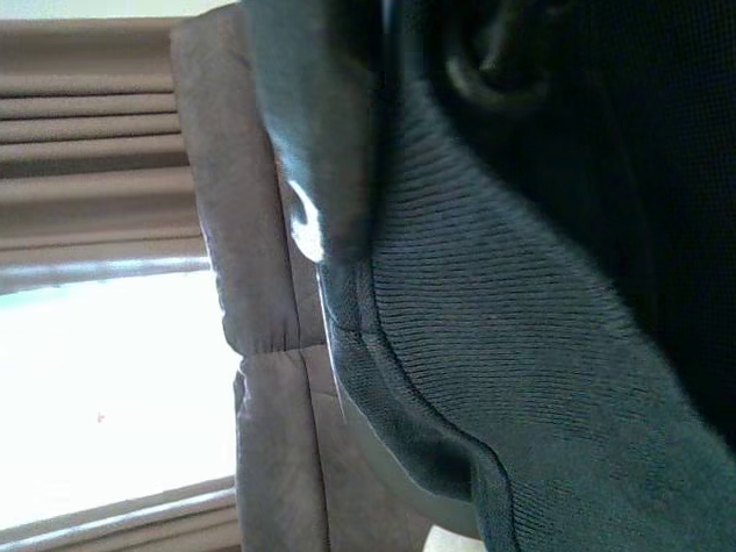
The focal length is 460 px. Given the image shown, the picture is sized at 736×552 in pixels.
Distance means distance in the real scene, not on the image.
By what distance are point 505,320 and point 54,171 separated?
1.324 metres

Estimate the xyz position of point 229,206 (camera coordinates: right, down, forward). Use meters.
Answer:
(-0.297, -0.150, 1.004)

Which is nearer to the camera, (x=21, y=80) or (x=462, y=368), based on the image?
(x=462, y=368)

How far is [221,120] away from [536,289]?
1062mm

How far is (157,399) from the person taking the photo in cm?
123.8

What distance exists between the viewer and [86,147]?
44.39 inches

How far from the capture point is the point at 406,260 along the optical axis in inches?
2.88

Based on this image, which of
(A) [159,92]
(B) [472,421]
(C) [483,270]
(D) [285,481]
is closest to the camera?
(C) [483,270]

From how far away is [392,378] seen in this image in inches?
3.57

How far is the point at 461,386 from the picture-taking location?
0.082 metres

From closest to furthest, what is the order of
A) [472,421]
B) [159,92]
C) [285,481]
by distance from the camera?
[472,421], [285,481], [159,92]

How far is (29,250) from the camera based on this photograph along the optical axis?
3.580ft

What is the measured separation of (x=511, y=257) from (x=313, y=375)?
3.013 feet

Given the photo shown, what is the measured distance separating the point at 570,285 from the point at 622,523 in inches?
1.85

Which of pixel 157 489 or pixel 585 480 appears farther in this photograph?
pixel 157 489

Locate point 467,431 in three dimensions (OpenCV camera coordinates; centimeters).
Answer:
(2.0, 3.0, 9.0)

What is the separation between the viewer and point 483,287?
68 millimetres

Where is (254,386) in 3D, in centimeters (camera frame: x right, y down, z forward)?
(-23.9, 23.2, 97.6)

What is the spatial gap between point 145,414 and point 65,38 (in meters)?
0.938

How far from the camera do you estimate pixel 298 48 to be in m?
0.067

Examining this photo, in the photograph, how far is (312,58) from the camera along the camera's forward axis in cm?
6.7

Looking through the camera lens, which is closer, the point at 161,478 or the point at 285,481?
the point at 285,481

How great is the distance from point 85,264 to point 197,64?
0.554 meters
